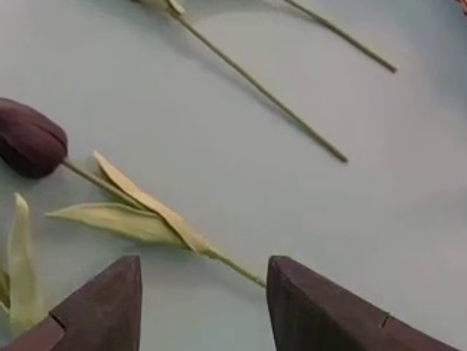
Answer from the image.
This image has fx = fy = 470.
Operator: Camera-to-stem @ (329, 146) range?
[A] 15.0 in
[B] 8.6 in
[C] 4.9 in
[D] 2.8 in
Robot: A
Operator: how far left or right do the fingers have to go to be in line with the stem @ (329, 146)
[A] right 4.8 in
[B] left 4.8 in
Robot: A
